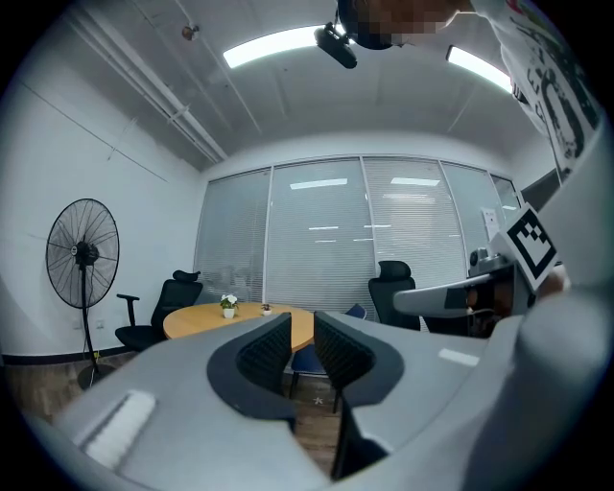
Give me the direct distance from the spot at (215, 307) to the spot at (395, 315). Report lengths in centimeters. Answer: about 146 centimeters
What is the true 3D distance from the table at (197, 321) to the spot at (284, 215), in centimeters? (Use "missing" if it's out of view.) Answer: about 126 centimeters
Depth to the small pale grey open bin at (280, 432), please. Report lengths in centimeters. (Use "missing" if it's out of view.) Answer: missing
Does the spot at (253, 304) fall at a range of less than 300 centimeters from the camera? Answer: yes
